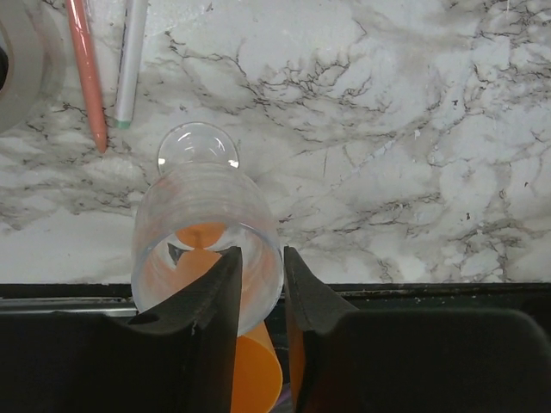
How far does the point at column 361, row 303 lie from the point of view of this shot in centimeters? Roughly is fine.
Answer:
About 40cm.
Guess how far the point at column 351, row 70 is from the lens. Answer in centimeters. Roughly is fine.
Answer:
About 29cm.
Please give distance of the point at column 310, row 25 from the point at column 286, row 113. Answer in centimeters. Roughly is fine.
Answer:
About 7cm.
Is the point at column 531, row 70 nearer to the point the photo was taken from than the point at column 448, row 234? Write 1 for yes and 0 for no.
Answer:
1
